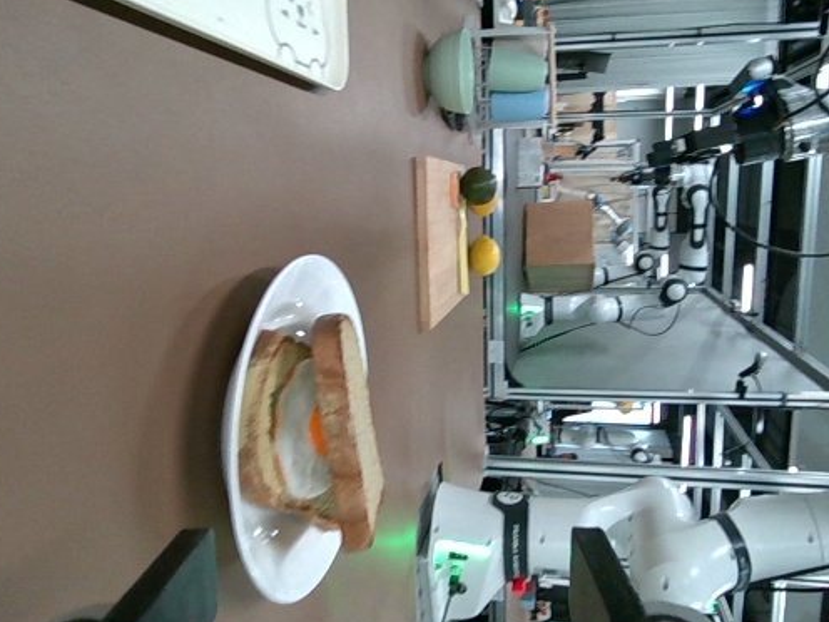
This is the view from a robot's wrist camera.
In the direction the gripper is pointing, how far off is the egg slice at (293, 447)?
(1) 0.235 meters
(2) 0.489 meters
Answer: (1)
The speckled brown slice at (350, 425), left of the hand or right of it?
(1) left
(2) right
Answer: (1)
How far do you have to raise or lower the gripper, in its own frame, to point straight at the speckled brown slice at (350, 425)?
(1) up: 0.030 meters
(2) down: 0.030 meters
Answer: (2)
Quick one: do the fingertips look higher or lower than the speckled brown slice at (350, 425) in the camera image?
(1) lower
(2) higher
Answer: (1)
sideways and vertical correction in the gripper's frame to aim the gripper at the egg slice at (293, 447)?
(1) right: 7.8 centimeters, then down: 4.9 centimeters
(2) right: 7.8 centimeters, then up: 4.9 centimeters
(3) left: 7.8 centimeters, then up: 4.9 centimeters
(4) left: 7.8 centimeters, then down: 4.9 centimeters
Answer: (4)
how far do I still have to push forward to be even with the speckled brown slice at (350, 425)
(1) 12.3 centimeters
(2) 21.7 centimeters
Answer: (2)
